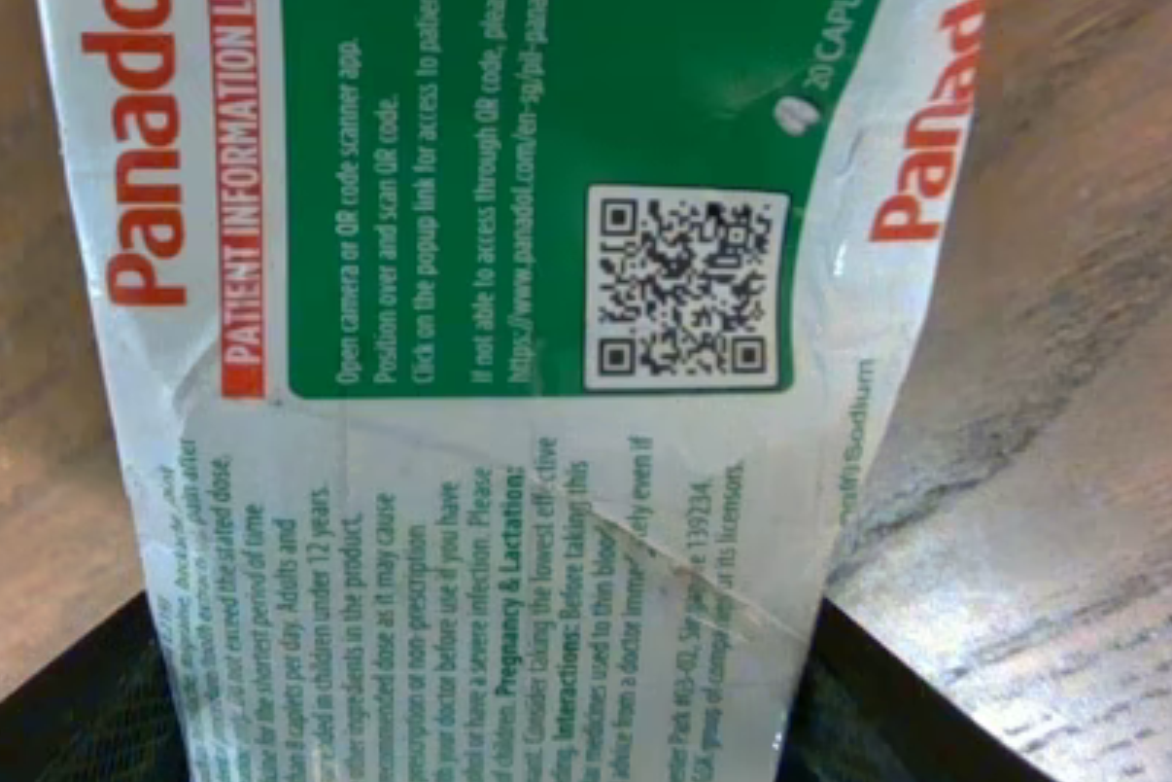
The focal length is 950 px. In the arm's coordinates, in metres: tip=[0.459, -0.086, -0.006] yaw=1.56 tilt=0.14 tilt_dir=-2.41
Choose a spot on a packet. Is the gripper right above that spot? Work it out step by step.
Packet: pixel (511, 36)
Spot straight below the gripper: (485, 595)
Error right in the picture ≈ 0.004 m
Error up in the picture ≈ 0.059 m
Picture right, in the arm's axes = (cos(yaw), sin(yaw)) = (cos(1.56), sin(1.56)) = (0.011, 1.000)
Picture up, in the arm's axes = (-sin(yaw), cos(yaw)) = (-1.000, 0.011)
Move = error right × picture right + error up × picture up = 0.004 × (0.011, 1.000) + 0.059 × (-1.000, 0.011) = (-0.059, 0.005) m
Goal = tip + move = (0.459, -0.086) + (-0.059, 0.005) = (0.400, -0.081) m
Distance to move = √((-0.059)² + 0.005²) = 0.059 m
Lined up (within 0.02 m)? 0.059 ≥ 0.02, so no
